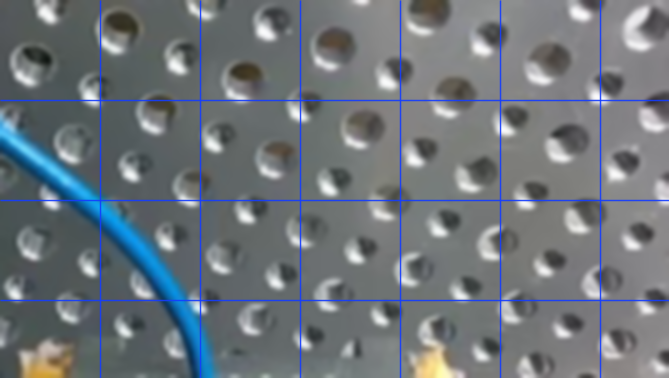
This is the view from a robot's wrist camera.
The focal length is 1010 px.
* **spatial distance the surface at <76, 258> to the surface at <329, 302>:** 6.3 centimeters
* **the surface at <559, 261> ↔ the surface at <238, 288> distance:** 7.7 centimeters
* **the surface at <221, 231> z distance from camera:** 23.6 centimeters
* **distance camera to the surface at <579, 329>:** 26.0 centimeters
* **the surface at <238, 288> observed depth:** 24.4 centimeters
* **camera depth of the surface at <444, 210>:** 24.3 centimeters
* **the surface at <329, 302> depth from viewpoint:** 25.2 centimeters
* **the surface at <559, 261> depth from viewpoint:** 25.1 centimeters
